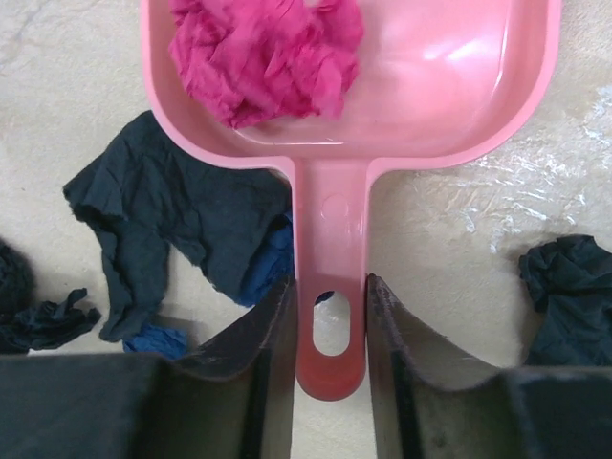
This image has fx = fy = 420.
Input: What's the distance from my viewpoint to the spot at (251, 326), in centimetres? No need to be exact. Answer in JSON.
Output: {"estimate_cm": 10}
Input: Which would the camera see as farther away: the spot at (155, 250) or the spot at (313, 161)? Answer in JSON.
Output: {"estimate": "spot at (155, 250)"}
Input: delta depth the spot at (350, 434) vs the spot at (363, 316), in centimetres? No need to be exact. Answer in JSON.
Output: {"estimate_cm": 5}
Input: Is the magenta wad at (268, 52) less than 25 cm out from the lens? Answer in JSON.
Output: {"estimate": true}
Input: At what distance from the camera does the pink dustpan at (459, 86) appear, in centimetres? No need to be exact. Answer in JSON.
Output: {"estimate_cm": 15}
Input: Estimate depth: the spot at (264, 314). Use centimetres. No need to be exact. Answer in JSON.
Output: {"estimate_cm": 11}
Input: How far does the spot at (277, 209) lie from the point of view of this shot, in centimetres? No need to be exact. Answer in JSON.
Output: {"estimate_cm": 16}
